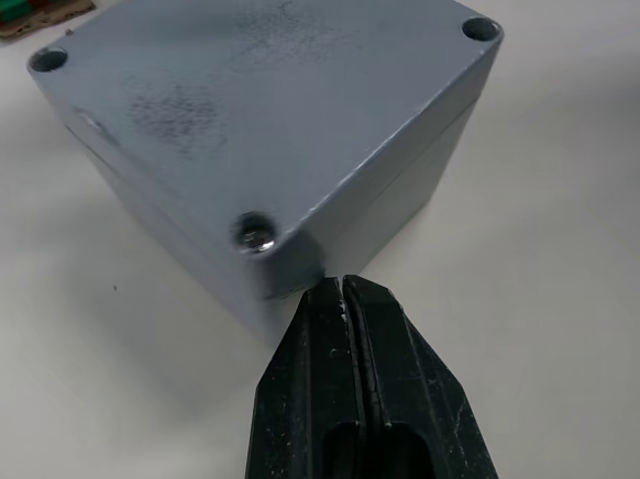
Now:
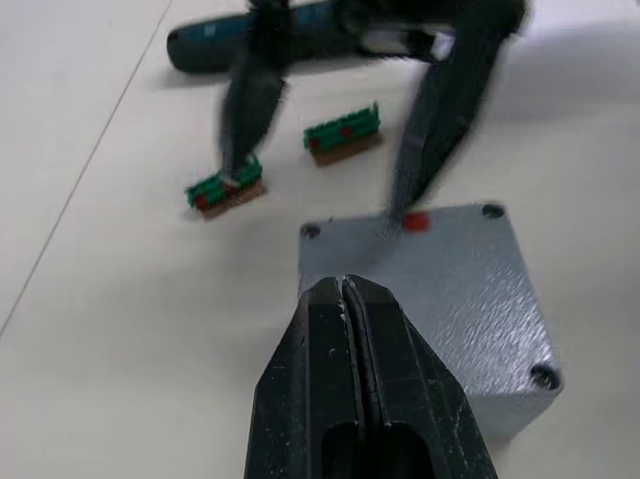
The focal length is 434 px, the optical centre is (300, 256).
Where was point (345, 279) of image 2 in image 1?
on the gripper
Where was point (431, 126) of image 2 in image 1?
moved
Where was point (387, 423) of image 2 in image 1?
on the gripper
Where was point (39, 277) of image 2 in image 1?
out of view
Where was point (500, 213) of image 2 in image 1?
moved
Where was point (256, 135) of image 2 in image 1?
out of view
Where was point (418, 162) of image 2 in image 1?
moved
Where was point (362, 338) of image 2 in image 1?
on the gripper
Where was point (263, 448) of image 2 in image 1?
on the gripper
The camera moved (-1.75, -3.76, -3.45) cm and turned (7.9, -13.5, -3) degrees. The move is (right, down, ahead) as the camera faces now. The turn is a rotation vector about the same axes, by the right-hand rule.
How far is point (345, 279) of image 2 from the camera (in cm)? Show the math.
Match in image 1: it moves with the camera, so can't triangulate
Depth by eye ≈ 8.7 cm
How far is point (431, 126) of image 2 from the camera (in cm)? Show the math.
Match in image 1: it moved, so can't triangulate
Depth by eye ≈ 11.1 cm
